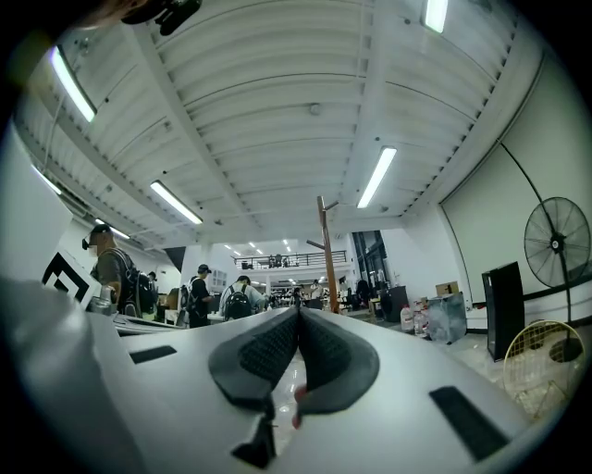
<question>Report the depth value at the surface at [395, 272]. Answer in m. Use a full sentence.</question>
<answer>In this image, the depth of the surface at [395, 272] is roughly 4.33 meters.</answer>
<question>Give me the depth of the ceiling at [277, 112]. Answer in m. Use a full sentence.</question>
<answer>The camera is separated from the ceiling at [277, 112] by 1.40 meters.</answer>
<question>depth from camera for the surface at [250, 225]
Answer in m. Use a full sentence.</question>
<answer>From the lens, the surface at [250, 225] is about 3.64 meters away.</answer>
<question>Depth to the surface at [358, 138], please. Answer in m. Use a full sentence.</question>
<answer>From the viewpoint of this photo, the surface at [358, 138] is 1.70 meters away.</answer>
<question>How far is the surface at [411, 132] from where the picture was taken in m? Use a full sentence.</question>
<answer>The distance from the camera to the surface at [411, 132] is 1.52 meters.</answer>
